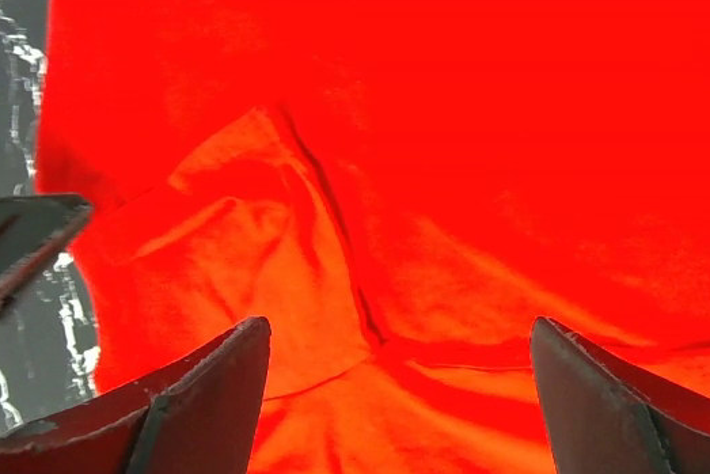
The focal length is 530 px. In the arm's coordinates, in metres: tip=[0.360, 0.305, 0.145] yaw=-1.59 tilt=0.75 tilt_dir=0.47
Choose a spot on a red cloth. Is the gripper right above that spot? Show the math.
Red cloth: at (413, 144)
Going straight down, the gripper lands at: (505, 248)
Error right in the image ≈ -0.047 m
Error up in the image ≈ 0.051 m
Image right, in the arm's axes = (cos(yaw), sin(yaw)) = (cos(-1.59), sin(-1.59)) = (-0.019, -1.000)
Image up, in the arm's axes = (-sin(yaw), cos(yaw)) = (1.000, -0.019)
Move = error right × image right + error up × image up = -0.047 × (-0.019, -1.000) + 0.051 × (1.000, -0.019) = (0.052, 0.046) m
New position = tip + move = (0.360, 0.305) + (0.052, 0.046) = (0.412, 0.351) m
Length of the move = √(0.052² + 0.046²) = 0.069 m
Lined up (within 0.02 m)? 0.069 ≥ 0.02, so no
